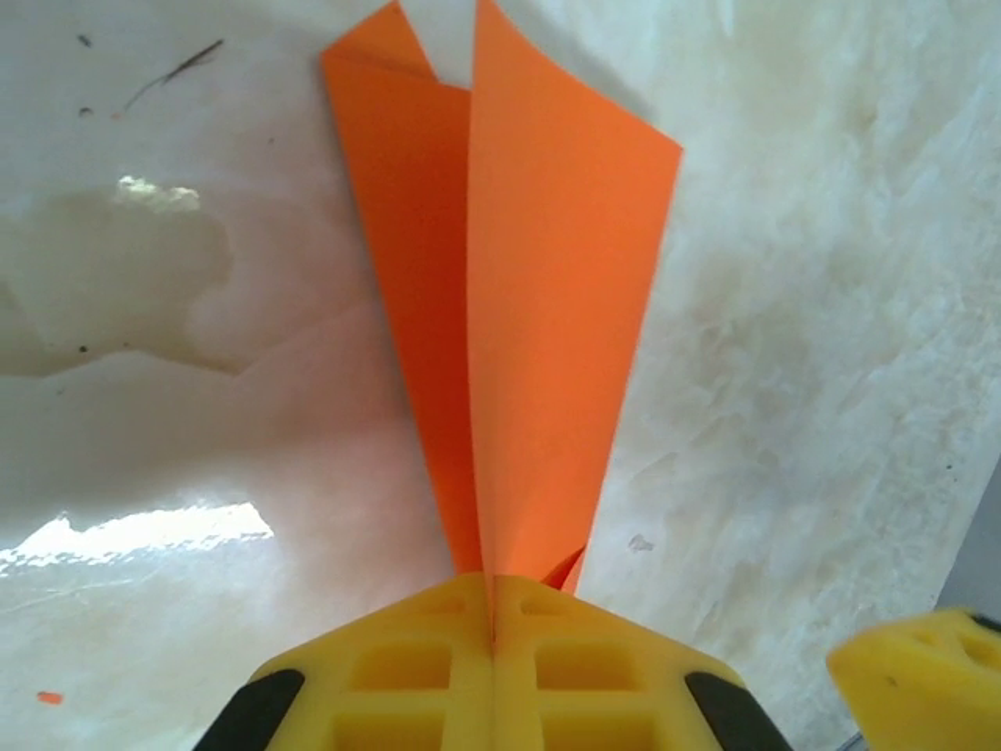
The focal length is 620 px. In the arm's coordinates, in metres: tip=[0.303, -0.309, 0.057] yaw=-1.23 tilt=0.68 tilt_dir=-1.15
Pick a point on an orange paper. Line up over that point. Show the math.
Orange paper: pixel (512, 204)
Spot straight below the gripper: (364, 487)
Error right in the image ≈ 0.035 m
Error up in the image ≈ 0.052 m
Image right, in the arm's axes = (cos(yaw), sin(yaw)) = (cos(-1.23), sin(-1.23)) = (0.334, -0.942)
Image up, in the arm's axes = (-sin(yaw), cos(yaw)) = (0.942, 0.334)
Move = error right × image right + error up × image up = 0.035 × (0.334, -0.942) + 0.052 × (0.942, 0.334) = (0.061, -0.016) m
Goal = tip + move = (0.303, -0.309) + (0.061, -0.016) = (0.364, -0.325) m
Distance to move = √(0.061² + (-0.016)²) = 0.063 m
Lined up before the move (within 0.02 m)? 0.063 ≥ 0.02, so no
